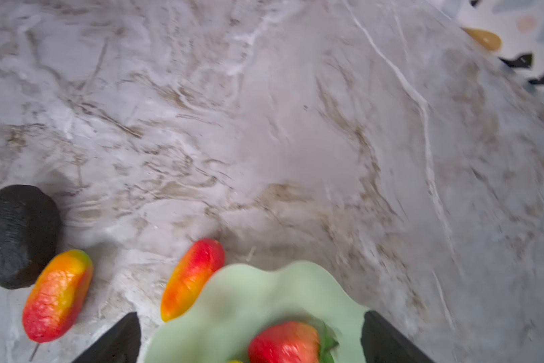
In pixel coordinates, is x of the red strawberry @ (x=289, y=355) minus x of the fake mango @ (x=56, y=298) negative or positive?
Positive
If columns are counted from the image's left edge, is the fake mango's column number minus the red strawberry @ (x=289, y=355)'s negative or positive?
Negative
If the camera rolled a half turn around its lens axis, which side of the image would the dark oval fruit @ (x=20, y=214) be on, left or right?
Right
Turning the photo 90 degrees so its right edge becomes the bottom, would the dark oval fruit @ (x=20, y=214) be below or above the gripper?
Above
